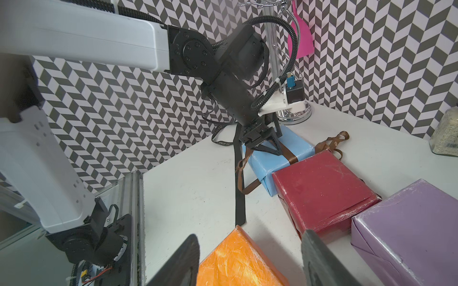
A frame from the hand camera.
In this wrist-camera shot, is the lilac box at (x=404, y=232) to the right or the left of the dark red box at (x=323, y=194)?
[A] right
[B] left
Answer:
[A]
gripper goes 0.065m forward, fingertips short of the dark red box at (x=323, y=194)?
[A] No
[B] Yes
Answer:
[B]
